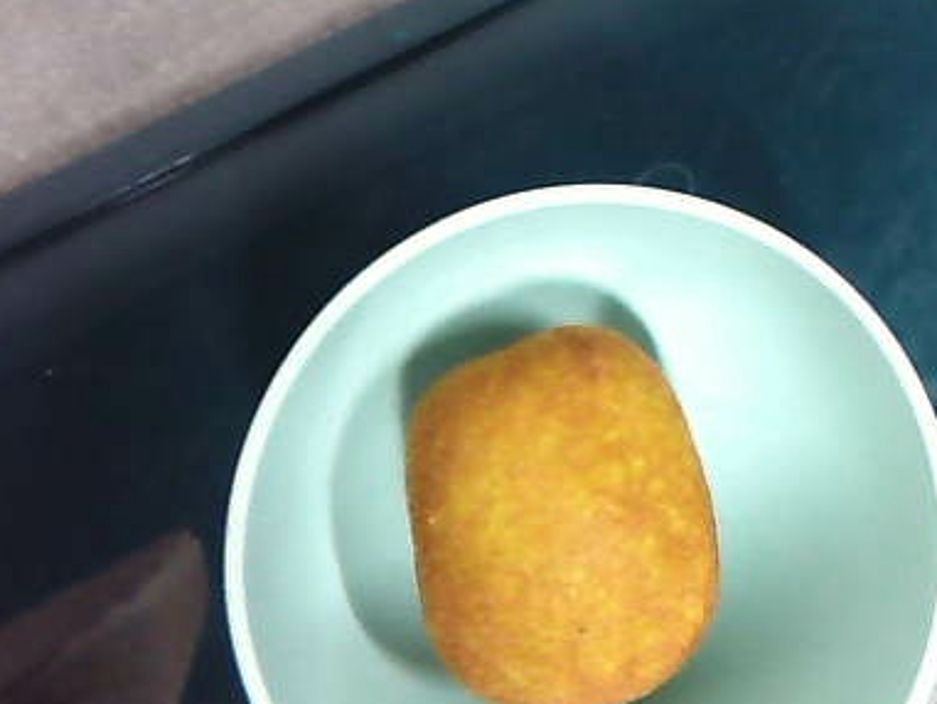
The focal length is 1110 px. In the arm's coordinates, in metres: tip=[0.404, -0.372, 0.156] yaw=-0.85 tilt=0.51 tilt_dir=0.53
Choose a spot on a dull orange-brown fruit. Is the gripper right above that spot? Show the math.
Dull orange-brown fruit: at (559, 523)
Going straight down, the gripper lands at: (584, 519)
Offset right in the picture ~ -0.004 m
Offset up in the picture ~ 0.000 m
Picture right, in the arm's axes = (cos(yaw), sin(yaw)) = (cos(-0.85), sin(-0.85)) = (0.660, -0.751)
Picture up, in the arm's axes = (-sin(yaw), cos(yaw)) = (0.751, 0.660)
Move = offset right * picture right + offset up * picture up = -0.004 * (0.660, -0.751) + 0.000 * (0.751, 0.660) = (-0.003, 0.003) m
New position = tip + move = (0.404, -0.372) + (-0.003, 0.003) = (0.401, -0.369) m
Length of the move = sqrt((-0.003)**2 + 0.003**2) = 0.004 m
Lined up (within 0.02 m)? 0.004 < 0.02, so yes
